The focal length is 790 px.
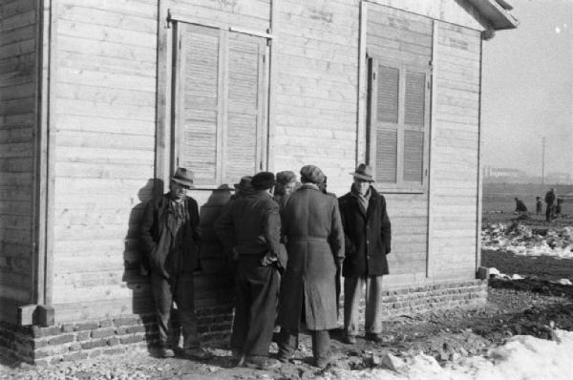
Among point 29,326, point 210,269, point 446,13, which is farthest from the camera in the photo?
point 446,13

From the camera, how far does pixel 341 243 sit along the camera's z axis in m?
8.63

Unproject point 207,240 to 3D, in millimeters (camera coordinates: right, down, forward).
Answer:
(-920, 586, 9273)

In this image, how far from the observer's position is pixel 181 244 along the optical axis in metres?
8.55

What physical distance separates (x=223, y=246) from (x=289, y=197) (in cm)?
94

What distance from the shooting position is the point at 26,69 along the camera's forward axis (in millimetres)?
8078

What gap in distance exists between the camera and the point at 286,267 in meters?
8.38

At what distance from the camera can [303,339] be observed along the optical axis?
32.1 ft

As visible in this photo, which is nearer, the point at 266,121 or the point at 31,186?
the point at 31,186

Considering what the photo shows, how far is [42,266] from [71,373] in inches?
42.6

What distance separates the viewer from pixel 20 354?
7.89 m

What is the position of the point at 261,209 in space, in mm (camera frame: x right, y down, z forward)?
(-262, 202, 8203)

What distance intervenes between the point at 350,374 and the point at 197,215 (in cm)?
241

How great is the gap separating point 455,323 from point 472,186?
2649 mm

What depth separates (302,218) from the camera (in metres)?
8.34

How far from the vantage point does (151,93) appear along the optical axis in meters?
8.70

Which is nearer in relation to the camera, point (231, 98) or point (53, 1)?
point (53, 1)

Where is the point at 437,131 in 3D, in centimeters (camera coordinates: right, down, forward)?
(239, -93, 1252)

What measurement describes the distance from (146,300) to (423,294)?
16.5ft

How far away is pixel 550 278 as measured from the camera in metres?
18.4

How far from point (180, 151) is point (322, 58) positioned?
2.75 metres

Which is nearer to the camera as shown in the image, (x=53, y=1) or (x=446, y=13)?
(x=53, y=1)

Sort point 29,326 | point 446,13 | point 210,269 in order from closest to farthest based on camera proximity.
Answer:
point 29,326 < point 210,269 < point 446,13
